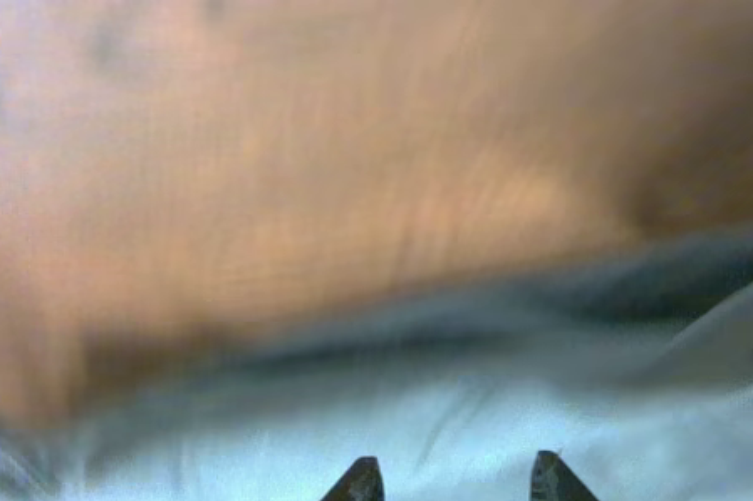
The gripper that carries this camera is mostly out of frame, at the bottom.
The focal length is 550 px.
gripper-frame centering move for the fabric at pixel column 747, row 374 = 9.8 cm to the right, 2.8 cm down
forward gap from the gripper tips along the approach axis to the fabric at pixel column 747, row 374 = 8.4 cm
